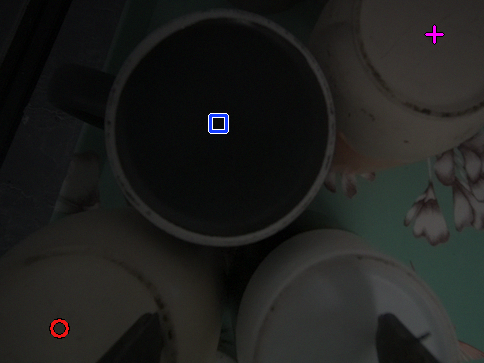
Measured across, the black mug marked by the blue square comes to eight centimetres.
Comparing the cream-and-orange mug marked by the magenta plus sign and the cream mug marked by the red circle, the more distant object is the cream-and-orange mug.
